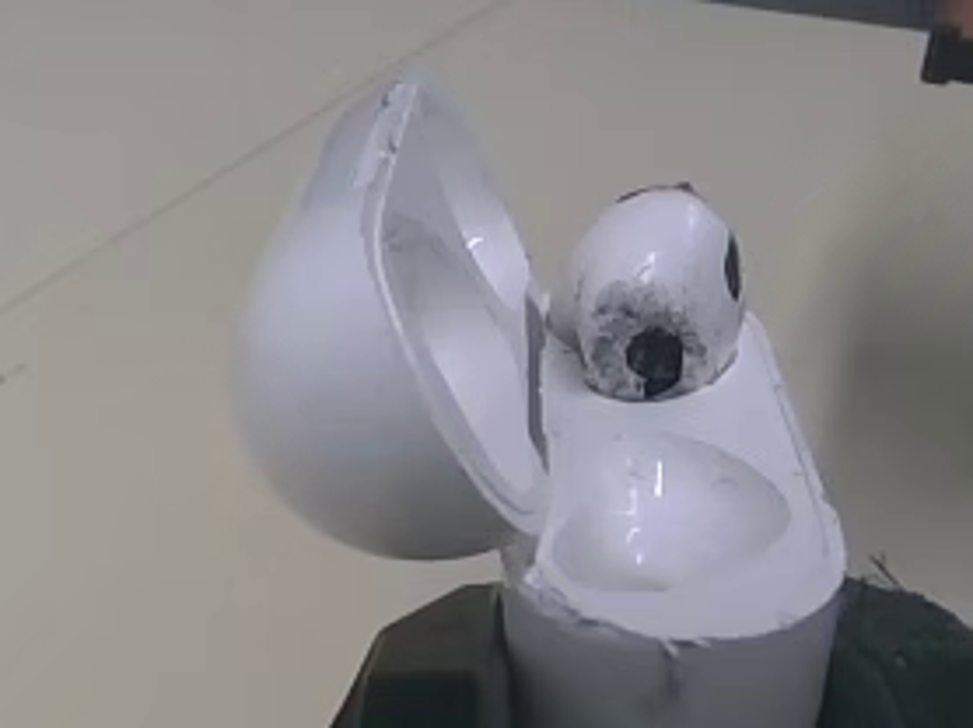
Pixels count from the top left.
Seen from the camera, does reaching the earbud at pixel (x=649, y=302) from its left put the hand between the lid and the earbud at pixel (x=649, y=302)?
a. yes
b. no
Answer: a
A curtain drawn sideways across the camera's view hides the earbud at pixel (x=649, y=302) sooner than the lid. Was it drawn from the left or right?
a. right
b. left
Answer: a
